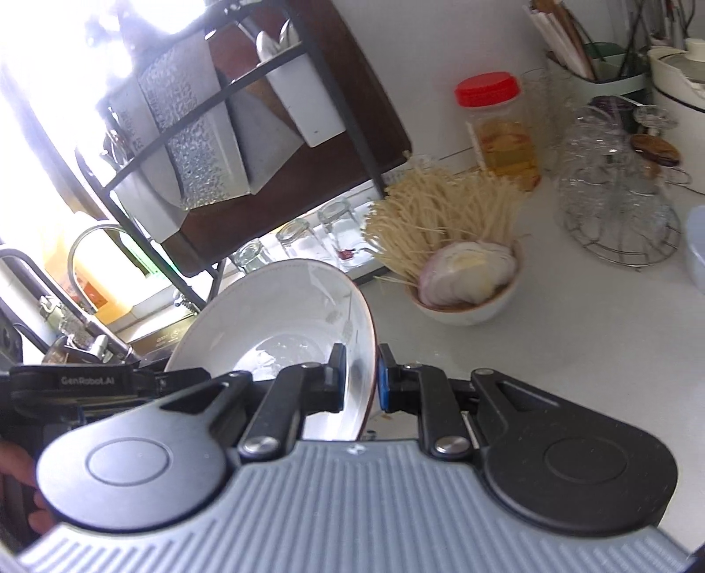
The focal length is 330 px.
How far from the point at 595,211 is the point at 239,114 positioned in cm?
37.6

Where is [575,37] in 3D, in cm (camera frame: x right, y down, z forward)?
(28.0, -30.2, 26.6)

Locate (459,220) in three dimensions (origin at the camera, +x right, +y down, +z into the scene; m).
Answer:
(0.096, -0.049, 0.298)

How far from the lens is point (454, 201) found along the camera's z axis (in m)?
0.303

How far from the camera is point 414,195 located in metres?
0.303

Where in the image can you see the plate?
[273, 318]

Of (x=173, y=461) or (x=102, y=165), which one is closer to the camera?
(x=173, y=461)

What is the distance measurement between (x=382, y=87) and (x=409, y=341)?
1.025ft

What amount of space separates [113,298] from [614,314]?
2.918 ft

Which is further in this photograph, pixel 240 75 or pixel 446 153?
pixel 446 153

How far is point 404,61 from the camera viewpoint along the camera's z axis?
385mm

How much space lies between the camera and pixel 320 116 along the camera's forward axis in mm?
302

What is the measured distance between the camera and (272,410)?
68mm

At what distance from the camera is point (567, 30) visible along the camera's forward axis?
261mm

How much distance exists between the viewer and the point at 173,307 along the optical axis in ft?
2.083

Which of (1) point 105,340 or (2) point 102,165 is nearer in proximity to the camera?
(2) point 102,165

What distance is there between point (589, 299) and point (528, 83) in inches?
12.20

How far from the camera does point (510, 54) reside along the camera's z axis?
37.1cm
